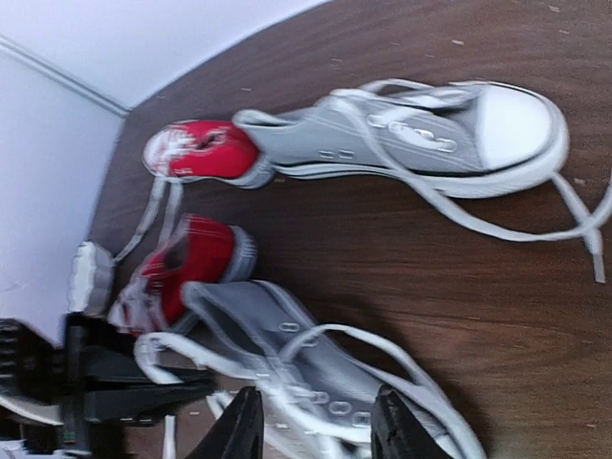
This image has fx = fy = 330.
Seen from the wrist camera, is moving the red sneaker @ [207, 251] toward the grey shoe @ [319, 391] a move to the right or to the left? right
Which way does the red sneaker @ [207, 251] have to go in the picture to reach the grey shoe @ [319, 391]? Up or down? down
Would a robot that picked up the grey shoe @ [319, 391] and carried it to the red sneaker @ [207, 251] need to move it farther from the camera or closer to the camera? farther
